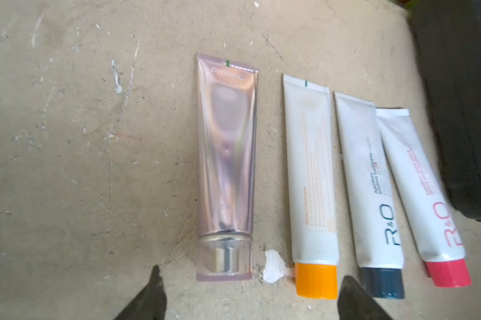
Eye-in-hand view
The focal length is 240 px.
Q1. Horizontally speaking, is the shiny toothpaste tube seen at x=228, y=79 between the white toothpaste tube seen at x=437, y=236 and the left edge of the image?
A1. yes

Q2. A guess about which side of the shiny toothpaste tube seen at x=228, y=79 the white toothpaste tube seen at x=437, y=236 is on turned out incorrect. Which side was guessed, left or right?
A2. left

